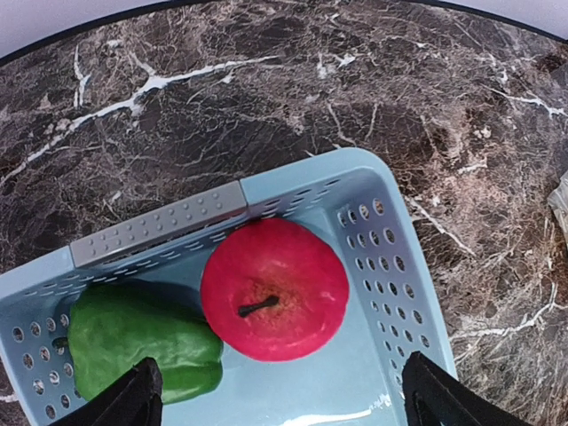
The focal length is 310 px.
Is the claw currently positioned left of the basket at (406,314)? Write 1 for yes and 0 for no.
1

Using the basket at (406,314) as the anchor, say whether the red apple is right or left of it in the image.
left

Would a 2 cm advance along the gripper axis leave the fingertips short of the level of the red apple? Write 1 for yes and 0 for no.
1

